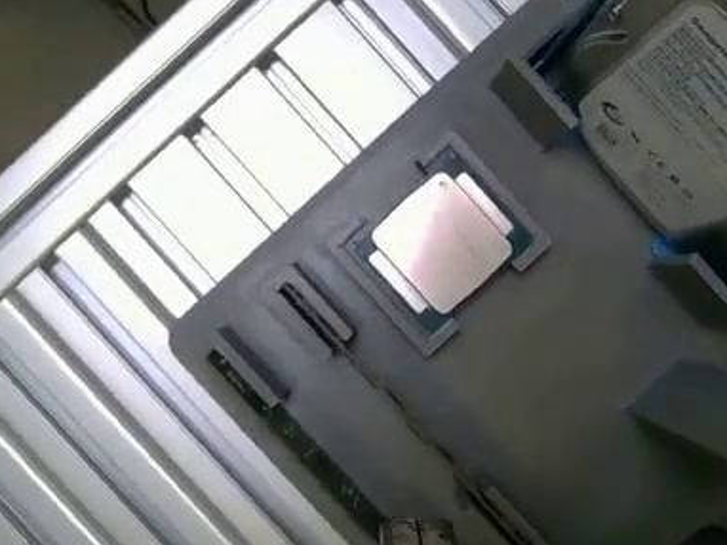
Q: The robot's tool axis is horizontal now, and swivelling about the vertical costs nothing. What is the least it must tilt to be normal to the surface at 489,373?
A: 90°
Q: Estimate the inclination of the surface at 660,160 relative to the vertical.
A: 2°
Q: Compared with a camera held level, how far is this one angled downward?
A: 89°
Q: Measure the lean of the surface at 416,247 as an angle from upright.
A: 89°
